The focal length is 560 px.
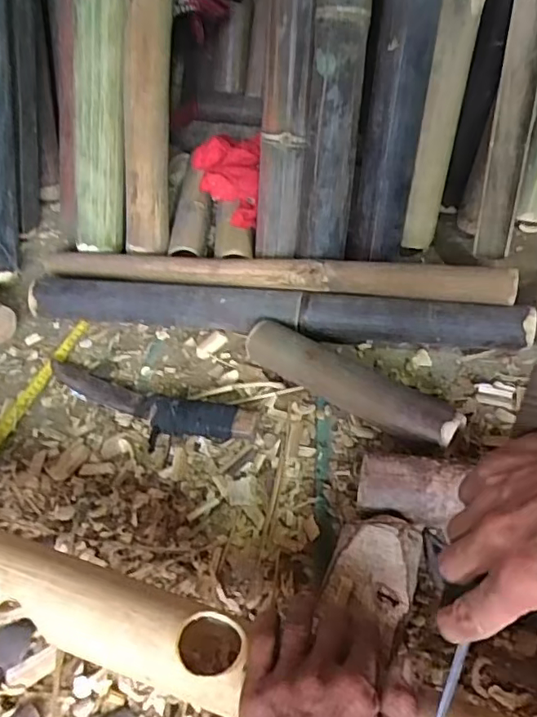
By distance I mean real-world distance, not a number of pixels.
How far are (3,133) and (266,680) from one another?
2.469ft

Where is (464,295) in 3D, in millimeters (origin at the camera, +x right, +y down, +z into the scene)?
(233, -75, 668)

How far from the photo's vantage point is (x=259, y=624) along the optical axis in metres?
0.398

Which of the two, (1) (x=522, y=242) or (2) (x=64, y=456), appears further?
(1) (x=522, y=242)

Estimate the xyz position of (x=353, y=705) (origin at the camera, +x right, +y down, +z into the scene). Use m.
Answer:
(0.052, 0.213, 0.345)

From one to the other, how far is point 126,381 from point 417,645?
0.438m

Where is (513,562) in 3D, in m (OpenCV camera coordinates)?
(0.128, 0.106, 0.294)

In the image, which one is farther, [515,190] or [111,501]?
[515,190]

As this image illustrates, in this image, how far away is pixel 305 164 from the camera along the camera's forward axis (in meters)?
0.714

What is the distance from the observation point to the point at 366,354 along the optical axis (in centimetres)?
71.1

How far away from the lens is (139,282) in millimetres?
772

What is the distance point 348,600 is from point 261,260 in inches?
16.85

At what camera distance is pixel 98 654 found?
41.5 centimetres

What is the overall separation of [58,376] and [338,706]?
0.522m

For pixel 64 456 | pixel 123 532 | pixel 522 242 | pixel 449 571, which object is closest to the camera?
pixel 449 571

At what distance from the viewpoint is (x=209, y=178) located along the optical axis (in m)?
0.849

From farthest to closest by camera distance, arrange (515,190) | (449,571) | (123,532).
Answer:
(515,190), (123,532), (449,571)

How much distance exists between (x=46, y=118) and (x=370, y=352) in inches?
25.13

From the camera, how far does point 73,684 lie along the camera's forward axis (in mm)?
482

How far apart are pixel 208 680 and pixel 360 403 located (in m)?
0.317

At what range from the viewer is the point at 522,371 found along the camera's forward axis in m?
0.672

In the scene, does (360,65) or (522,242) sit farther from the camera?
(522,242)

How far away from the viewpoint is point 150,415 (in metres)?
0.656
